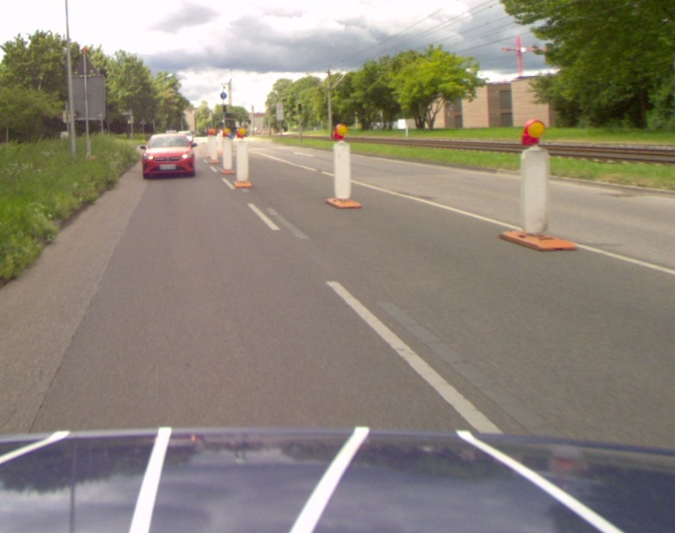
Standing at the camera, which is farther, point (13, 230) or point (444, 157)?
point (444, 157)

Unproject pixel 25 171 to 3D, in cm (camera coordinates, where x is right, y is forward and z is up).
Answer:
(-713, 1205, 198)

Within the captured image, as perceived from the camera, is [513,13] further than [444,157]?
Yes

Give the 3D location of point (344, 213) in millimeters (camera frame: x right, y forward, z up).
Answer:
(46, 11024, 946)

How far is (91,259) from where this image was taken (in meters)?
7.20

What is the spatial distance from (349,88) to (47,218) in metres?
67.2

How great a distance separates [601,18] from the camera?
31.2m

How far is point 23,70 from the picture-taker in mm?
51451

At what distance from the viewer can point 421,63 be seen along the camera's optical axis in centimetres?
5678

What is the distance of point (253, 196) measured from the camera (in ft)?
44.2

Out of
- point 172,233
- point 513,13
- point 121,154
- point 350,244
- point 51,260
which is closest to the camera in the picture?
point 51,260

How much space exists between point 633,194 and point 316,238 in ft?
23.8

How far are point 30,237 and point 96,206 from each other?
5.14m

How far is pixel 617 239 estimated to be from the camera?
9135 mm

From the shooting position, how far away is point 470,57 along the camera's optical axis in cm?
5377

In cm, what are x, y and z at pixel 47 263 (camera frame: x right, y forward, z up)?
(-368, 695, -7)

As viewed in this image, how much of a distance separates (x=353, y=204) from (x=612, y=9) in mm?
24772

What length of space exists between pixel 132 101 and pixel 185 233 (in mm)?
63392

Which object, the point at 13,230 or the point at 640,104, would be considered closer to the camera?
the point at 13,230

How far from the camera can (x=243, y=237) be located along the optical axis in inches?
349

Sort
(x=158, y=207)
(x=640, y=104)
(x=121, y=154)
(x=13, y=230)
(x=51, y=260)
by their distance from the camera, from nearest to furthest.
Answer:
1. (x=13, y=230)
2. (x=51, y=260)
3. (x=158, y=207)
4. (x=121, y=154)
5. (x=640, y=104)

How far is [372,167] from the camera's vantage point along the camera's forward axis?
69.6 ft

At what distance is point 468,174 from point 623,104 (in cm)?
3486
